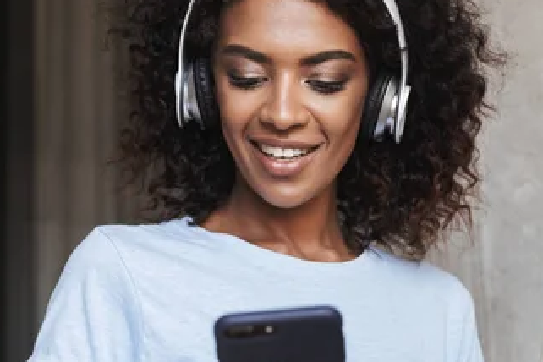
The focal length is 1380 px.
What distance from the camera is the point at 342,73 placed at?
1411 millimetres

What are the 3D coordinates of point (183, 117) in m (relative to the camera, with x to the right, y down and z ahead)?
(-0.09, -0.07, 1.46)

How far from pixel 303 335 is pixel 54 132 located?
7.88ft

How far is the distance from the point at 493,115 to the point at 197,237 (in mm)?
690

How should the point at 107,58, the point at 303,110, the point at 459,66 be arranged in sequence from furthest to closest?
the point at 107,58 > the point at 459,66 > the point at 303,110

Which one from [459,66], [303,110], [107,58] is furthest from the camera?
[107,58]

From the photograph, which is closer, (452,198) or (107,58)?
(452,198)

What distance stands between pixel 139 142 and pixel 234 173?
0.44ft

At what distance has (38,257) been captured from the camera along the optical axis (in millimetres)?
3390

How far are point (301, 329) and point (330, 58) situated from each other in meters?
0.43

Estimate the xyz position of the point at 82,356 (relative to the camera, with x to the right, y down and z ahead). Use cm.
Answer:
(-18, 17, 130)

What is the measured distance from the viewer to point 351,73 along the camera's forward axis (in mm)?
1422

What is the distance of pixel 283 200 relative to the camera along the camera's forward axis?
1424mm

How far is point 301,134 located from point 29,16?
217 cm

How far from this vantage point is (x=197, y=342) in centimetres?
135

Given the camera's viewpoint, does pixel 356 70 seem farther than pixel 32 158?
No

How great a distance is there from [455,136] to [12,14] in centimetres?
201

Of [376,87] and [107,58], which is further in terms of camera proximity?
[107,58]

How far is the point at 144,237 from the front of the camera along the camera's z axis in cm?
143

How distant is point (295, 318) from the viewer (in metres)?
1.04

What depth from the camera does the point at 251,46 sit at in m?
1.40

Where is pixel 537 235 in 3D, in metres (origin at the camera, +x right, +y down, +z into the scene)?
(0.38, 0.08, 1.94)

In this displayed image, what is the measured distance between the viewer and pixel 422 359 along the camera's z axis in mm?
1465
